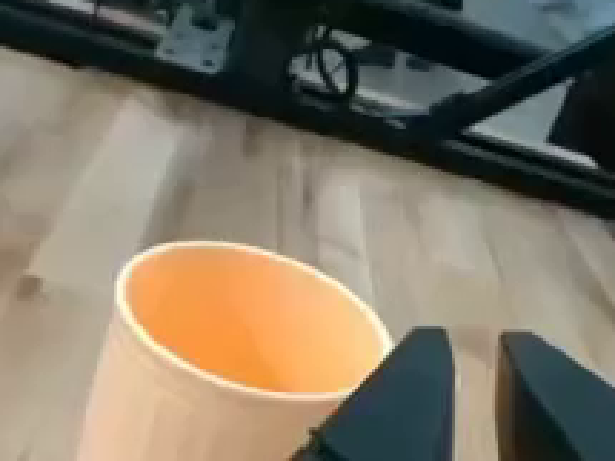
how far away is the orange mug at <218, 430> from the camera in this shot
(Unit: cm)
25cm.
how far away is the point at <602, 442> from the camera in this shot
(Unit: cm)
7cm.
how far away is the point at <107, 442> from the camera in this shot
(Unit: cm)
27cm.
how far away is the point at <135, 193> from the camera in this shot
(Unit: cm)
43cm.
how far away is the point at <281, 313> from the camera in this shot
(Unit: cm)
31cm.
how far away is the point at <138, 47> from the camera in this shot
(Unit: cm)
60cm.
